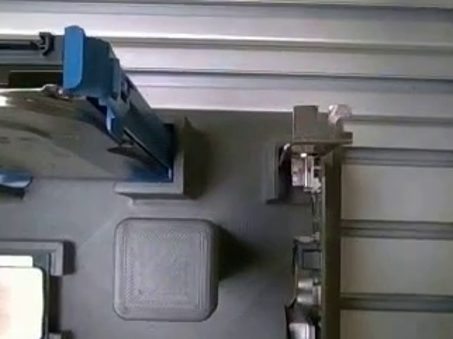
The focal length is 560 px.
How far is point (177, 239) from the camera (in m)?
0.15
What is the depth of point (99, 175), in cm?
27.4
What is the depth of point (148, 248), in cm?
15.4
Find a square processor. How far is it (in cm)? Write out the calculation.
Location: (166, 258)
Opposite edges: (116, 268), (217, 271)
Span in pixels = √((217 − 116)² + (271 − 268)²) = 101 px
Real span ≈ 2.8 cm
Distance from the camera = focal length × real span ÷ span in pixels = 560 × 2.8 ÷ 101 = 15.5 cm
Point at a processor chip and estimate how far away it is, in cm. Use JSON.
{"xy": [3, 303], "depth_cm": 27.7}
